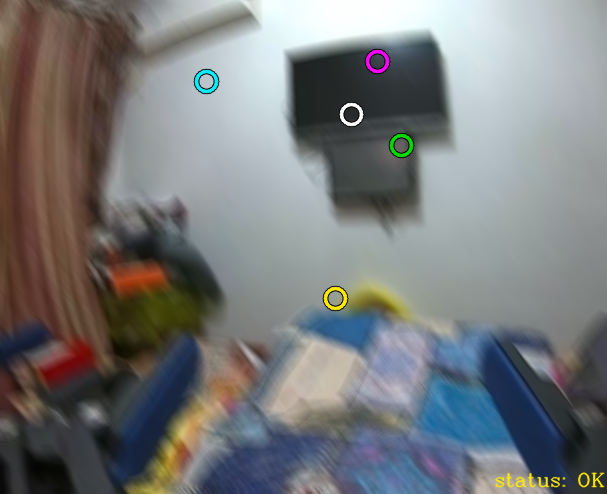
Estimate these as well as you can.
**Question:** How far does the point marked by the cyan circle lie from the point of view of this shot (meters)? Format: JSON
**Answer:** {"result_m": 1.91}

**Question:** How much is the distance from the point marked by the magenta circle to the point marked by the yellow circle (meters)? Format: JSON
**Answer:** {"result_m": 1.17}

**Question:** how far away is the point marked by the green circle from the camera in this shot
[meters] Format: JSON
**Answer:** {"result_m": 1.48}

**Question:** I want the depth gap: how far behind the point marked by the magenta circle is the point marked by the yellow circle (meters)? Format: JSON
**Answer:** {"result_m": 0.31}

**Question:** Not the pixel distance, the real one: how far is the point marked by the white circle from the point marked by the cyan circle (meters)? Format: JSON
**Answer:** {"result_m": 0.96}

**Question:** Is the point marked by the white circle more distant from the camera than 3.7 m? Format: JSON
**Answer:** {"result": false}

